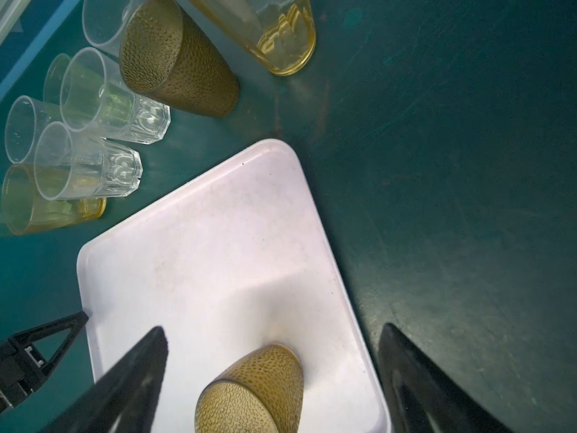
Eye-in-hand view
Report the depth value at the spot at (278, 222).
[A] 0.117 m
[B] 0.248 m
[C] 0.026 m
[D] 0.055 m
B
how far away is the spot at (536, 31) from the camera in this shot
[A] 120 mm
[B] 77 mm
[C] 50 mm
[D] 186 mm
D
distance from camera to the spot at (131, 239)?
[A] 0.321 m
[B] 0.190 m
A
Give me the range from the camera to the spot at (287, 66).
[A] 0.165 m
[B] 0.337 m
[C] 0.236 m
C
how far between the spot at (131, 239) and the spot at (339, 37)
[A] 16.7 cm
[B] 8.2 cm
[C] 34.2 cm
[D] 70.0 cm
C
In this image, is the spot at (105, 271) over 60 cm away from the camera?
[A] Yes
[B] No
B
